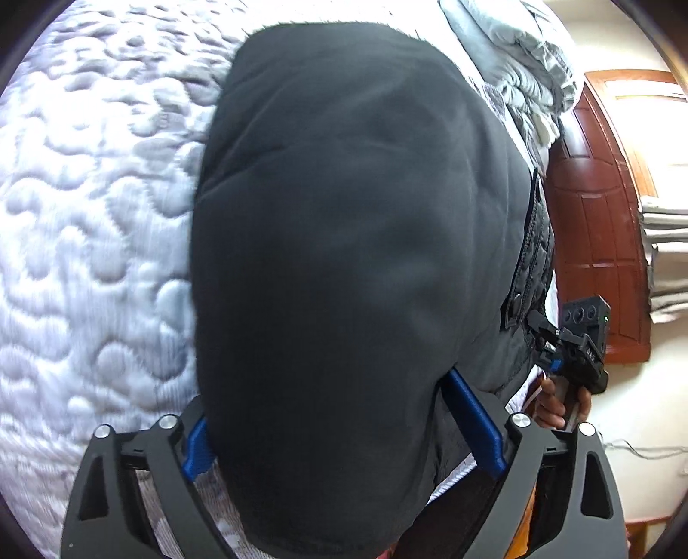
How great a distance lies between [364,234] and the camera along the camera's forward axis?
0.068 m

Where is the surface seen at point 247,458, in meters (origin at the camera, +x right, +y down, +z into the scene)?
(-0.031, 0.053, 0.071)

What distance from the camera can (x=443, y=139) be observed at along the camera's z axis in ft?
0.254

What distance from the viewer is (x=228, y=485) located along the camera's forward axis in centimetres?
8.0

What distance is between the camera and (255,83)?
0.256ft

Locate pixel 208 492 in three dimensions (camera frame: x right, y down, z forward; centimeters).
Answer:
(-6.3, 9.4, 8.8)

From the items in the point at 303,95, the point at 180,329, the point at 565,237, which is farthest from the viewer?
the point at 565,237

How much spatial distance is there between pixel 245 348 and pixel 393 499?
0.084m

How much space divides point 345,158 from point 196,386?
4.04 inches

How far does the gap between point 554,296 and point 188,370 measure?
1210 mm

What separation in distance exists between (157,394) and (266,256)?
0.247ft

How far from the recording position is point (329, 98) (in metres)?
0.067

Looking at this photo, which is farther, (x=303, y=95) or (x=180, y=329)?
(x=180, y=329)

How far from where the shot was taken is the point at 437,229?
0.076 m

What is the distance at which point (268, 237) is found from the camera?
0.221 ft

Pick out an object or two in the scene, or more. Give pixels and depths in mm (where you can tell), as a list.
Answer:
- quilt (95, 215)
- black pants (344, 241): 67 mm

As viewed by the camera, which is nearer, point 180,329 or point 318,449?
point 318,449

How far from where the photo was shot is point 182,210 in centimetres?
9.0
